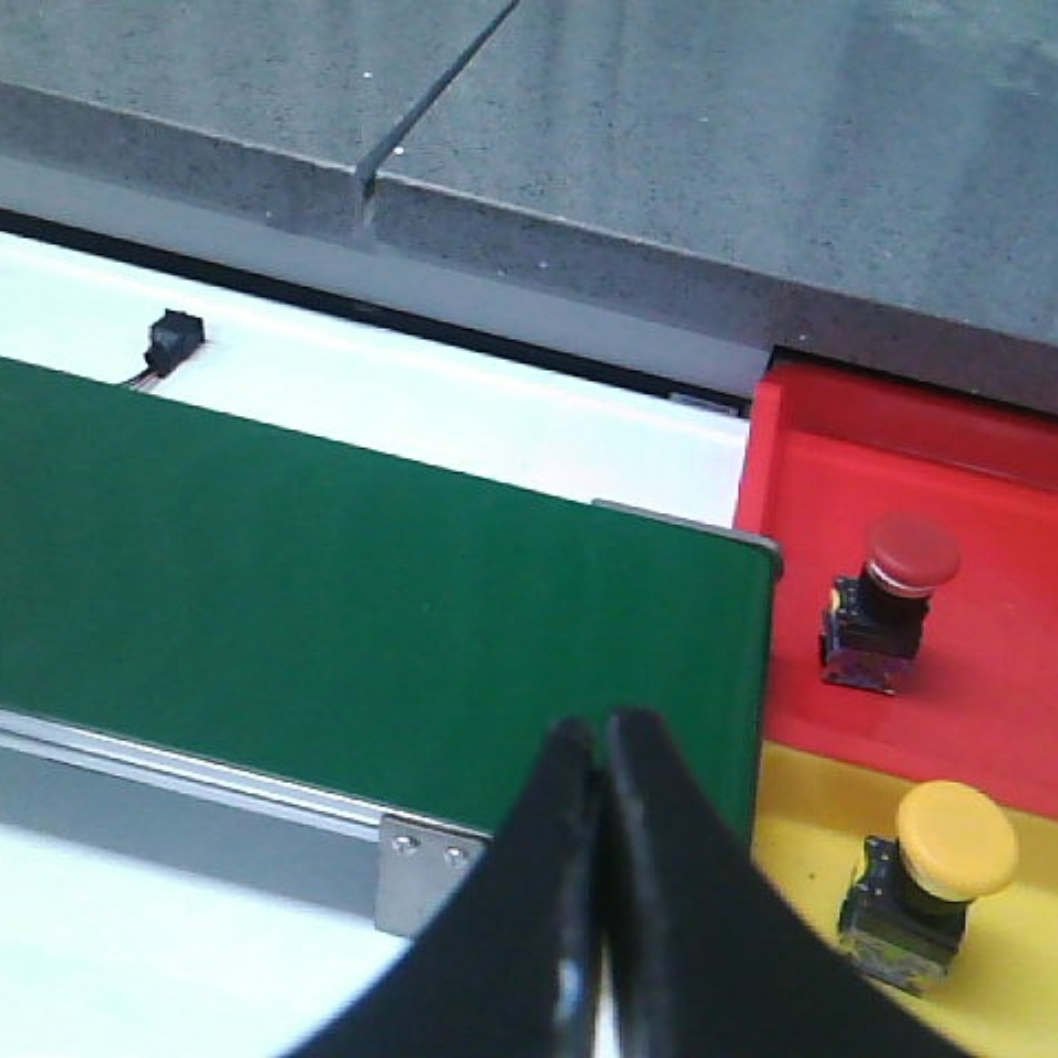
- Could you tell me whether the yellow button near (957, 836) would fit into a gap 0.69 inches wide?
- Nope
